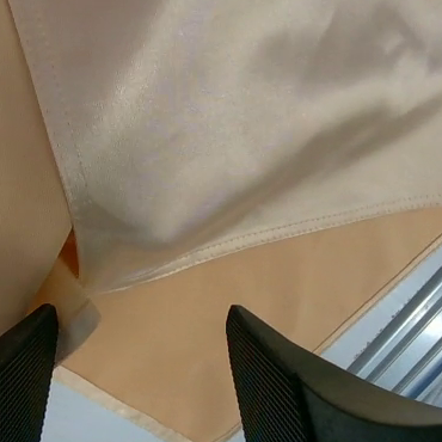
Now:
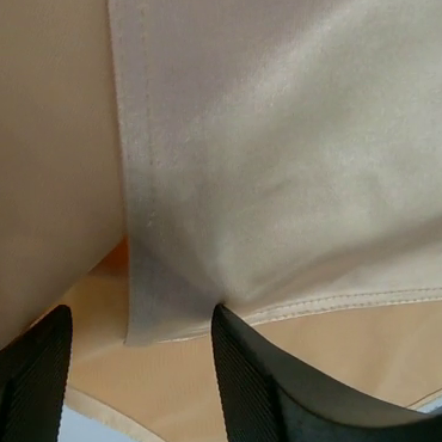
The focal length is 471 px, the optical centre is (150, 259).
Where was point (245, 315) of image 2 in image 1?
[188, 264]
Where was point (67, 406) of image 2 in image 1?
[58, 388]
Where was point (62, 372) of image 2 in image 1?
on the gripper
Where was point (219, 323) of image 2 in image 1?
on the gripper
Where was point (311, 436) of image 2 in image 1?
on the gripper
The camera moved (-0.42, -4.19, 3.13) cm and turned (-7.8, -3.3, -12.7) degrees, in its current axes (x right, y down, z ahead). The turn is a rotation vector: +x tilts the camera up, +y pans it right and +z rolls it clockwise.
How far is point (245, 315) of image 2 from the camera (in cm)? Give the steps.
Same point in image 1: (188, 264)
Lens distortion: small
With the camera's turn undone = (188, 264) rotated by (7.8, 3.3, 12.7) degrees = (221, 211)
Shift in y = 211 - 315 = -104 px
Pixels from centre = 211 - 259 = -48 px
Depth = (focal length * move down - pixels from centre * move ahead) / shift = (471 * (-4.19) - (-48) * 3.13) / (-104) = (-1973.49 - (-150.24)) / (-104) = -1823.25 / (-104) = 17.5 cm
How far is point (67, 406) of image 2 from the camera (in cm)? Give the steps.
Same point in image 1: (58, 388)
Lens distortion: small
With the camera's turn undone = (58, 388) rotated by (7.8, 3.3, 12.7) degrees = (69, 301)
Shift in y = 301 - 406 = -105 px
Pixels from centre = 301 - 259 = 42 px
Depth = (focal length * move down - pixels from centre * move ahead) / shift = (471 * (-4.19) - 42 * 3.13) / (-105) = (-1973.49 - 131.46) / (-105) = -2104.95 / (-105) = 20.0 cm
